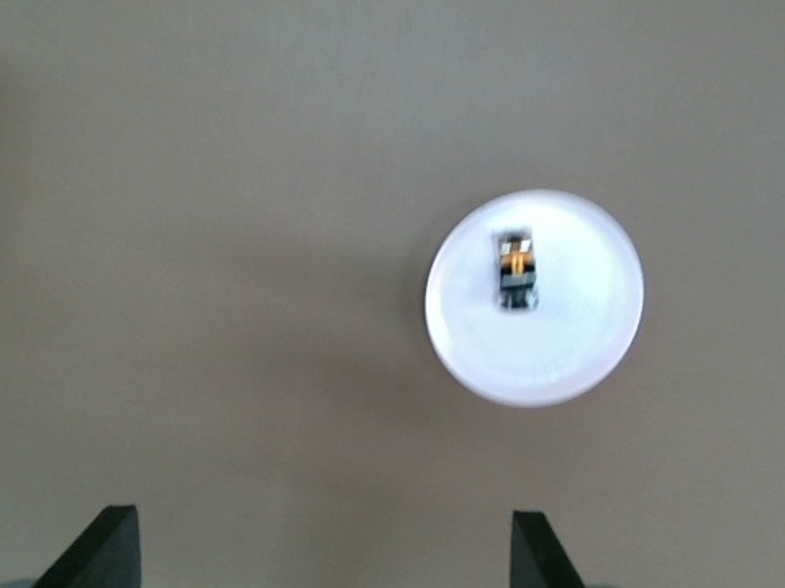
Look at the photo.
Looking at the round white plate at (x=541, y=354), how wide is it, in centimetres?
Around 18.8 cm
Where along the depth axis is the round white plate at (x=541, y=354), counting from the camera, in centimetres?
Around 56.8 cm
